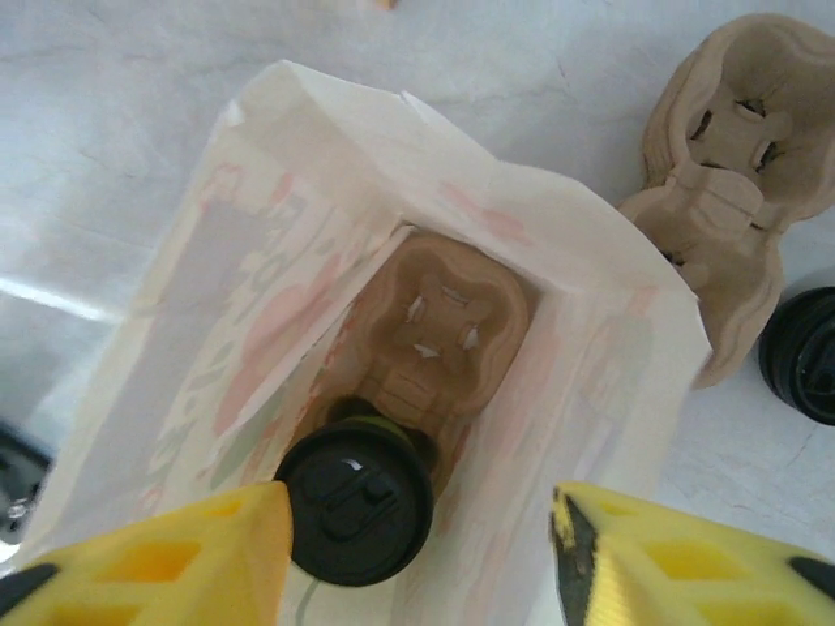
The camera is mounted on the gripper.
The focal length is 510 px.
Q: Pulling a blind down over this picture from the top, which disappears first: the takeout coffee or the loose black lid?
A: The loose black lid.
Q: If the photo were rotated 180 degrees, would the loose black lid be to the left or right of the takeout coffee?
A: Left.
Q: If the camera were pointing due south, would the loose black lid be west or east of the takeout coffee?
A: West.
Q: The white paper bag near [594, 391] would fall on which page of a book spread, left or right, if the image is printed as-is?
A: Right.
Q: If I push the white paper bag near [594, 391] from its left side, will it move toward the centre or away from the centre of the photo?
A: Away from the centre.
